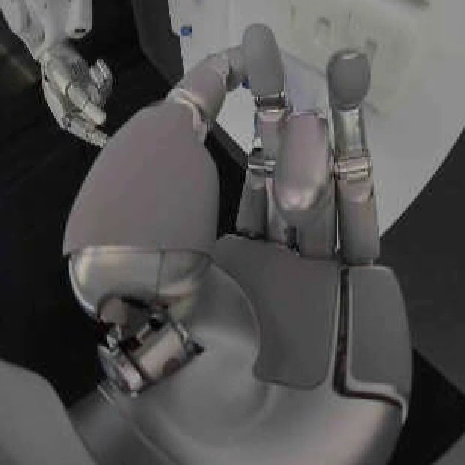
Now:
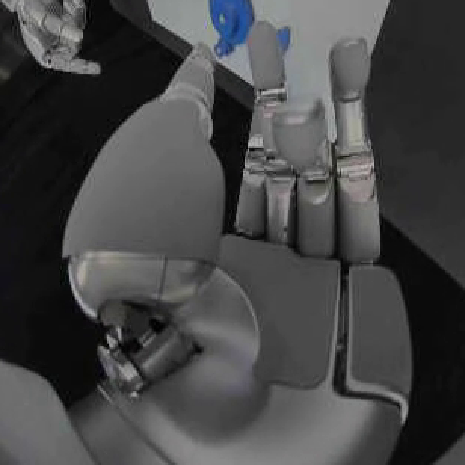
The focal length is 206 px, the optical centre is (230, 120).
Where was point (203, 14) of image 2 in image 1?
[245, 123]
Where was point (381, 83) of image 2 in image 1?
[404, 237]
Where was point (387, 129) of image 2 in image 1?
[401, 268]
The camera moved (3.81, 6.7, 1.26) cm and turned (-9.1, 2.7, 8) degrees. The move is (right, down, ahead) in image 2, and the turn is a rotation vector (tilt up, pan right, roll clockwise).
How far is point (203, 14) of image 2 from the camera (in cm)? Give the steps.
Match in image 1: (245, 123)
Lens distortion: too large to triangulate
Depth ≈ 24.4 cm
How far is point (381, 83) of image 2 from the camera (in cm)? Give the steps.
Match in image 1: (404, 237)
Lens distortion: too large to triangulate
Depth ≈ 14.7 cm
